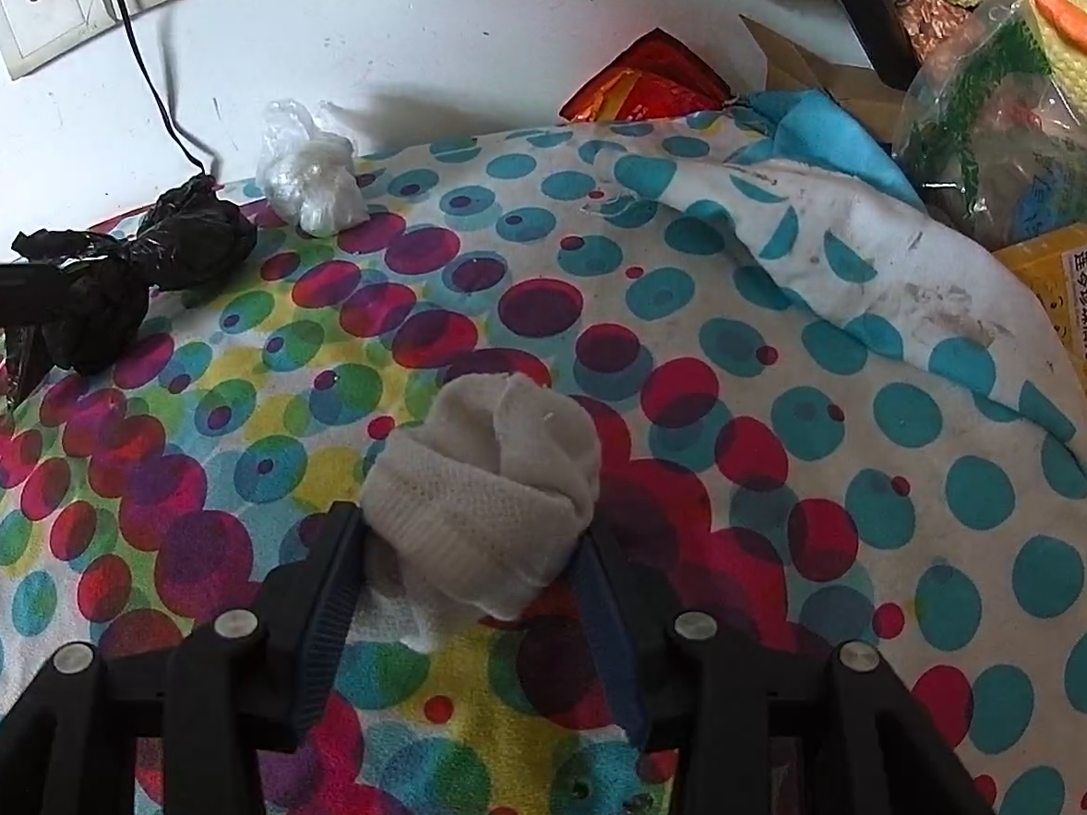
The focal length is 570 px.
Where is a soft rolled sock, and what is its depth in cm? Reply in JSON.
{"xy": [484, 513], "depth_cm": 9.9}
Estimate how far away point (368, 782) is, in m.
0.099
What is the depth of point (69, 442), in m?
0.183
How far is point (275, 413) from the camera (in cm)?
17.7
